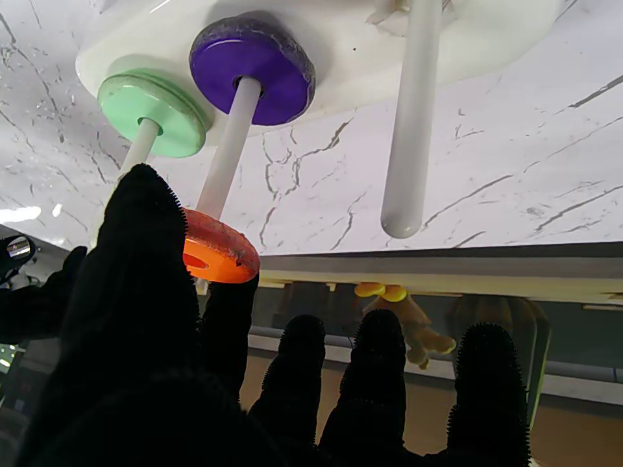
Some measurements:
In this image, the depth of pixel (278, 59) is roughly 138 millimeters.
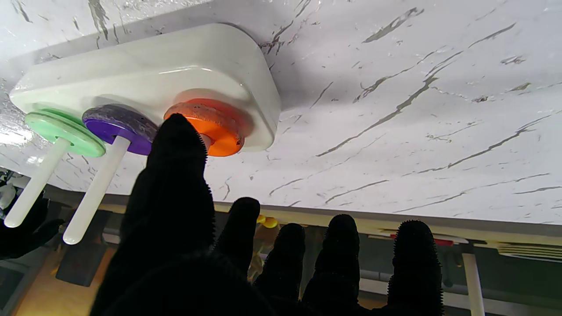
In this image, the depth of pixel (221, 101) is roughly 132 millimeters.
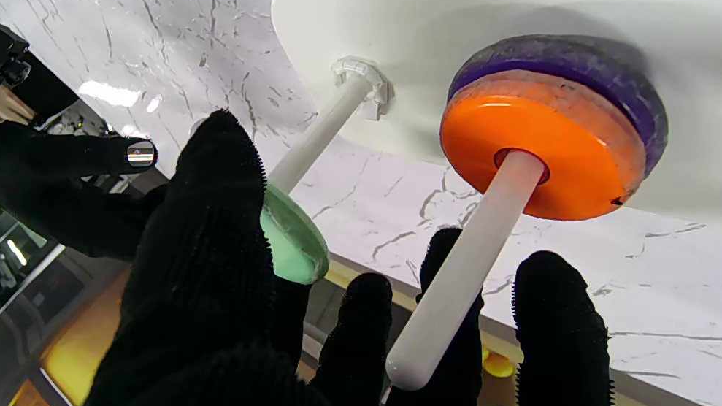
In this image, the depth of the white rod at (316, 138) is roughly 145 millimeters.
